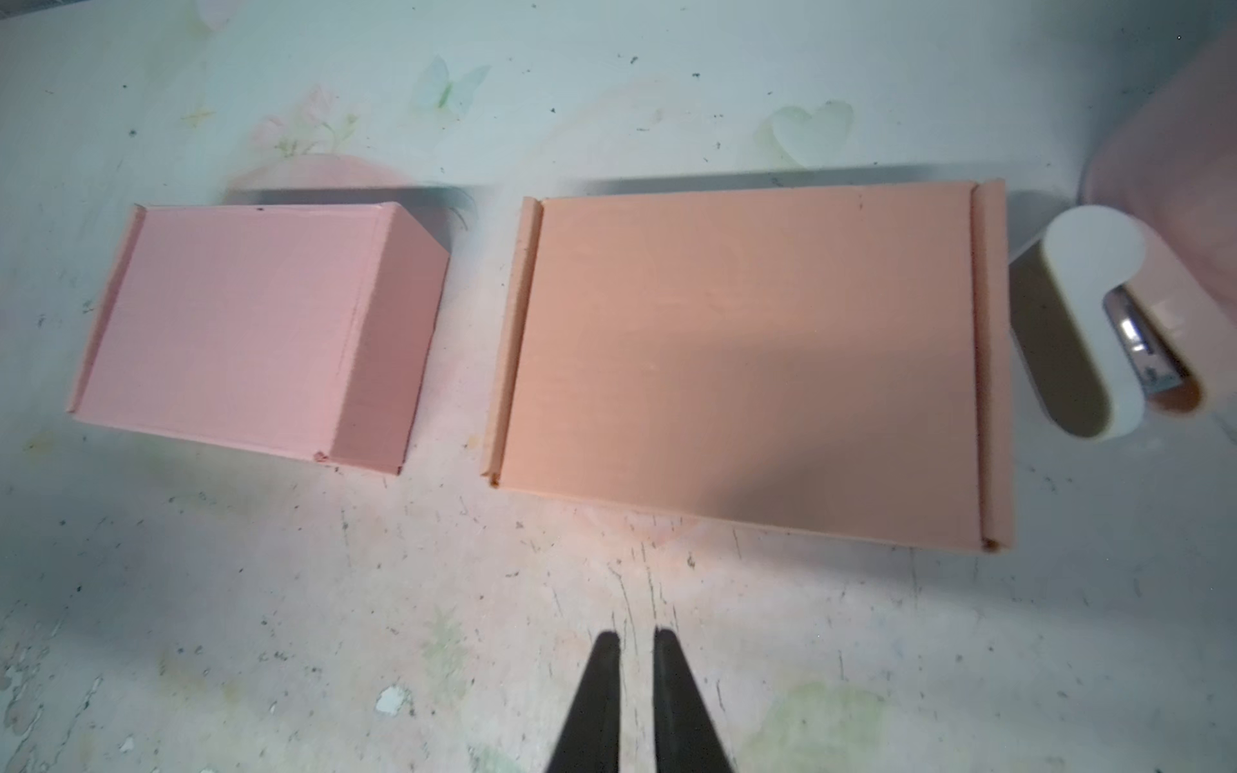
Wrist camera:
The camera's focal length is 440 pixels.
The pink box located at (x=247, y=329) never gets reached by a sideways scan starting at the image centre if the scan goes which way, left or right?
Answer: Right.
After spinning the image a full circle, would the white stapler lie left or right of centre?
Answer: Right.
